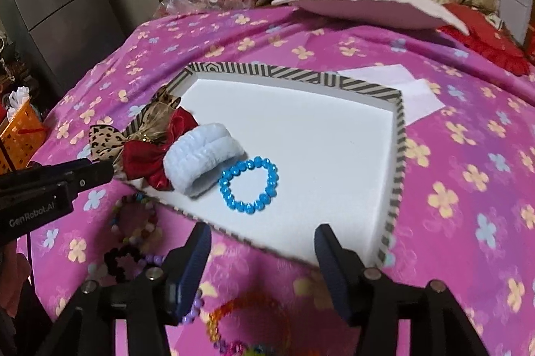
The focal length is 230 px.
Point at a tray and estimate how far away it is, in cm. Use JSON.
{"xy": [331, 132], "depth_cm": 26.5}
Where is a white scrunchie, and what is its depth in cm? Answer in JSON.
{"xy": [191, 163], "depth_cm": 21.3}
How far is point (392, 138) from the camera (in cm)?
24.2
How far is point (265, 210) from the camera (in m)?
0.222
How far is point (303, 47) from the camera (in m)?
0.400
